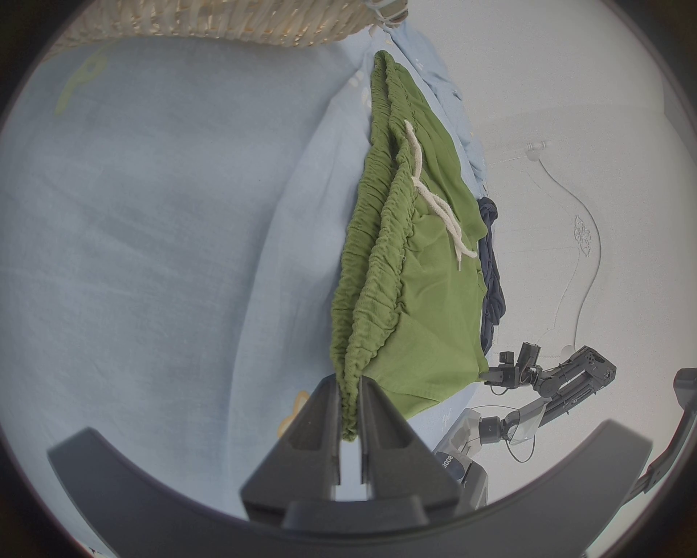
What's the z-distance of the spot at pixel column 415, row 393 from the camera?
Answer: ~0.136 m
Estimate the distance that separates the spot at pixel column 381, row 319 and the spot at pixel column 462, row 152.
Answer: ~0.765 m
What's the camera's distance to the spot at pixel column 271, row 253?
Answer: ~0.078 m
Would you say the spot at pixel column 391, row 171 is behind the spot at pixel column 243, row 153, depth-wise, from the camera's view? (Y/N)
Answer: Y
The spot at pixel column 341, row 137 is how far from the camera?
Answer: ~0.110 m
Where along the depth axis is the spot at pixel column 381, row 319, counting from the camera?
Answer: ~0.096 m
distance from camera to the spot at pixel column 462, row 152?
Answer: ~0.540 m
